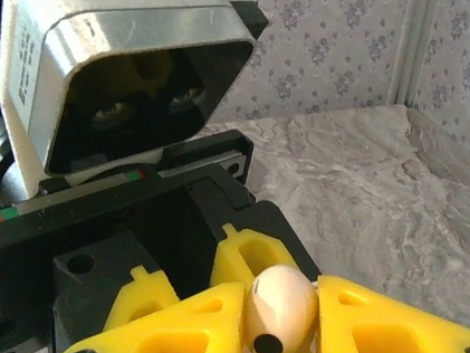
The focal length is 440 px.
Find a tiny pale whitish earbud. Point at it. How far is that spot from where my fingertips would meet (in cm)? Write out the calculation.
Where the fingertips would meet: at (281, 303), depth ≈ 9.3 cm
Tiny pale whitish earbud: at (280, 304), depth ≈ 8.1 cm
Ahead = object depth - fingertip depth = 8.1 - 9.3 = -1.2 cm
Right of the fingertips ≈ 0.0 cm
Down from the fingertips ≈ -0.4 cm
Straight-line distance = √(ahead² + right² + down²) = √((-1.2)² + 0.0² + (-0.4)²) = 1.3 cm
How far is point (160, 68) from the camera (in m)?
0.082
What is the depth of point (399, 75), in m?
0.839
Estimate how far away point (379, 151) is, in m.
0.671
